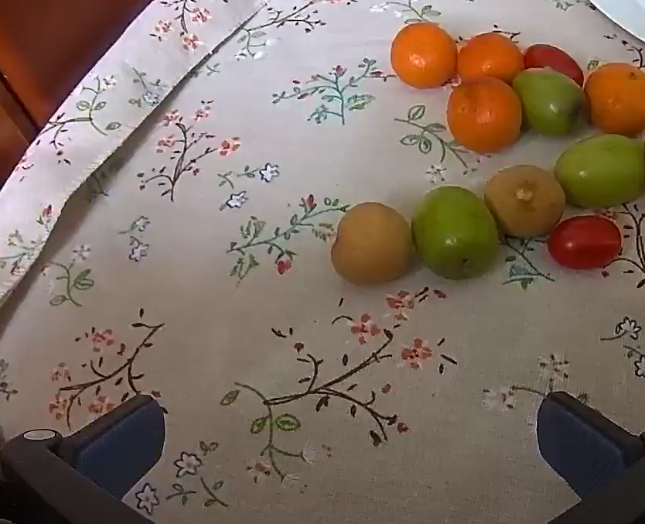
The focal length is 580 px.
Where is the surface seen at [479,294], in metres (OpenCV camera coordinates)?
(0.056, 0.012, 0.199)

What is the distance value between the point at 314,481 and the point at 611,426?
0.099 meters

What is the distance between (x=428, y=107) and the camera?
0.828 feet

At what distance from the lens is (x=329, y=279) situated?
214 mm

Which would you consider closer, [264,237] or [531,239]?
[531,239]

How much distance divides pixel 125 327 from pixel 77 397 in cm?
3.4

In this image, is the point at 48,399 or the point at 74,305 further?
the point at 74,305

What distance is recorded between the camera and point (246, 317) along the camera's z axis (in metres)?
0.211

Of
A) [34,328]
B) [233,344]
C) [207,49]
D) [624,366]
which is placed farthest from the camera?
[207,49]

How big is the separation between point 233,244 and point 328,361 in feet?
0.218

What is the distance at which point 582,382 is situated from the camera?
17.4 cm

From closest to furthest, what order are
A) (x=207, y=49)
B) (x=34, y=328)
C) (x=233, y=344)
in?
(x=233, y=344) → (x=34, y=328) → (x=207, y=49)

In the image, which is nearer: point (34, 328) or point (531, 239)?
point (531, 239)

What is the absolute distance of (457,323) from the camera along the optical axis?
0.195 metres

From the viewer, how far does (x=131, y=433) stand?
0.394 feet

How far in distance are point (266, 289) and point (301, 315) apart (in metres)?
0.018

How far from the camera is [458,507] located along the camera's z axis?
16.2cm

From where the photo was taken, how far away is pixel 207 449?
18.4 cm

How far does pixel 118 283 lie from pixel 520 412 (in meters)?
0.165

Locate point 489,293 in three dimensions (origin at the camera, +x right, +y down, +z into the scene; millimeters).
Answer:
(59, 11, 198)

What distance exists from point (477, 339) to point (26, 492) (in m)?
0.151

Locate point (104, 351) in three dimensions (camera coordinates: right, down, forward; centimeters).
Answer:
(-8.6, 3.5, 21.4)

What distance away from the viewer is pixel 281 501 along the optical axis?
0.171 metres
